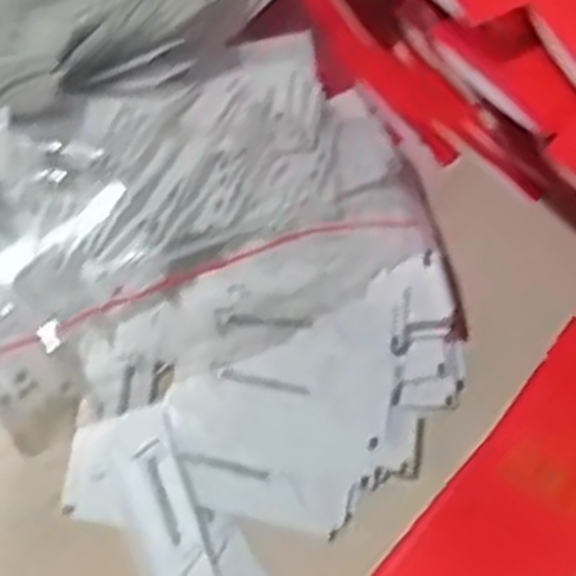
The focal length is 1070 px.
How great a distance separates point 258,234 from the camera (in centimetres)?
48.5

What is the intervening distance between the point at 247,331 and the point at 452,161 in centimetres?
16.1

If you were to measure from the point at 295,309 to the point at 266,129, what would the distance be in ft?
0.283

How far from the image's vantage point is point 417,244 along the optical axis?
498 mm

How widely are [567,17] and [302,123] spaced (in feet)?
0.467

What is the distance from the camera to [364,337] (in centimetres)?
47.9

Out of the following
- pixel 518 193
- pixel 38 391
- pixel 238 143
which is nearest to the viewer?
pixel 38 391

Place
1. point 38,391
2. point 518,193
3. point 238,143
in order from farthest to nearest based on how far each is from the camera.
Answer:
point 518,193, point 238,143, point 38,391

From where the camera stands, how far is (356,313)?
1.576ft

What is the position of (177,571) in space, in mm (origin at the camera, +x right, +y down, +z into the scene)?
(-44, 112, 426)

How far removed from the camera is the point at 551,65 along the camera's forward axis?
44.8 centimetres

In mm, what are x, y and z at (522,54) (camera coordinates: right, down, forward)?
(97, -97, 454)

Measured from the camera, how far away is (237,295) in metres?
0.476

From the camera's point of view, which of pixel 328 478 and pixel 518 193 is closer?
pixel 328 478

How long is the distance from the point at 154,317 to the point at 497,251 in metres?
0.181

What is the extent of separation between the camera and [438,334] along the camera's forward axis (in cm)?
48.8

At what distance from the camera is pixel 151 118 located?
1.581 feet

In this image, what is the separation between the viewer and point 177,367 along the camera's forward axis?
467mm

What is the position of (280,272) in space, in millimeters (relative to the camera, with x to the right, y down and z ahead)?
(-4, -7, 482)

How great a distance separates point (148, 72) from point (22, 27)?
6.4cm

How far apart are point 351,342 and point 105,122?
14.7 centimetres

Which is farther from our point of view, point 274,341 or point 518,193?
point 518,193

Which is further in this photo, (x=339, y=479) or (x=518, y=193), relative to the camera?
(x=518, y=193)
